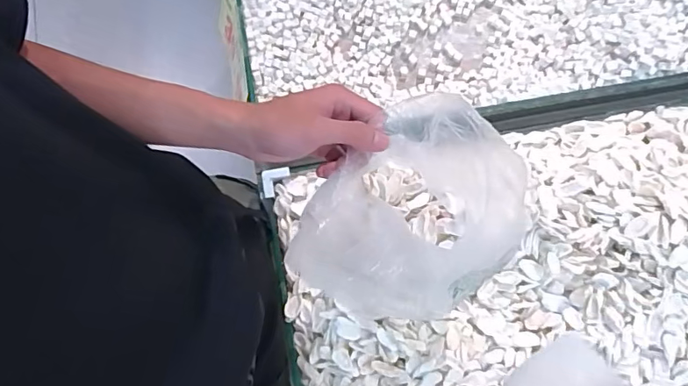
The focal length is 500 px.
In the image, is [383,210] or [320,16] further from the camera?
[320,16]

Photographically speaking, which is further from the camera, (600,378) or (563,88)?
(563,88)

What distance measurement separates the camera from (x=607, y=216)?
2.165 ft

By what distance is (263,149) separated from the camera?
416 mm

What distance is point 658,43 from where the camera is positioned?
2.548ft

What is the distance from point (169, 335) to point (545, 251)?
1.663 feet

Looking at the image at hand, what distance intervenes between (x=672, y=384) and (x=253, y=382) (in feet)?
1.713

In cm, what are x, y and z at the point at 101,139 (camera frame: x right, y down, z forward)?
(-17.8, -3.9, 36.4)

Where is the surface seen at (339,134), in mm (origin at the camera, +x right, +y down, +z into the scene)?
(-4, -46, 394)

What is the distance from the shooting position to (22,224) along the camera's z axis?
0.274 meters

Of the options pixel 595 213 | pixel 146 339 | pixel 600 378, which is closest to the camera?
pixel 146 339

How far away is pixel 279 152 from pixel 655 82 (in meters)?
0.666

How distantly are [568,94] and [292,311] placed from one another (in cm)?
53.0

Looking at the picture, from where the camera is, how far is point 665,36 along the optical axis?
2.564 feet

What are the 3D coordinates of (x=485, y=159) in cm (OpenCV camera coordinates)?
(19.7, -4.7, 69.2)

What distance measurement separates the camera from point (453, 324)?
26.45 inches

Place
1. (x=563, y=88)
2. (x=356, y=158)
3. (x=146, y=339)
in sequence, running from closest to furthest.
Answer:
(x=146, y=339)
(x=356, y=158)
(x=563, y=88)

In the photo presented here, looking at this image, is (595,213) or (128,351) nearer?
(128,351)

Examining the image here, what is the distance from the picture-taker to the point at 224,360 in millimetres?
418

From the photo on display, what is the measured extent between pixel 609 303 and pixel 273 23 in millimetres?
641

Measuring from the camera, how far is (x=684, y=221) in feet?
2.095

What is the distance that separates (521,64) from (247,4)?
455mm

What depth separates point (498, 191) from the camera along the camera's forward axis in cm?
67.6
